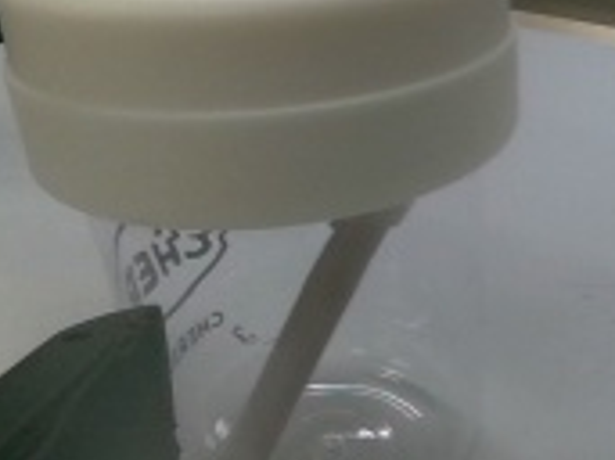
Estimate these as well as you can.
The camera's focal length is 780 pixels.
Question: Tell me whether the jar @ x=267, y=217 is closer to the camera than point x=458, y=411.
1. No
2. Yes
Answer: 2

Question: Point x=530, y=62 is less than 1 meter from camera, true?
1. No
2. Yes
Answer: 2

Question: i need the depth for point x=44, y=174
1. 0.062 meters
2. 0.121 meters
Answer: 2

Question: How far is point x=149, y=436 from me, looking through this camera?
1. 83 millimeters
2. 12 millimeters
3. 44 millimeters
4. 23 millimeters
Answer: 1

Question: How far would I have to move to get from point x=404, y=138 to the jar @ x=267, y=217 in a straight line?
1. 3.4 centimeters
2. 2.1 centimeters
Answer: 2

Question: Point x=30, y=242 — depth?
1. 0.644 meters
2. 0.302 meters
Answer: 2

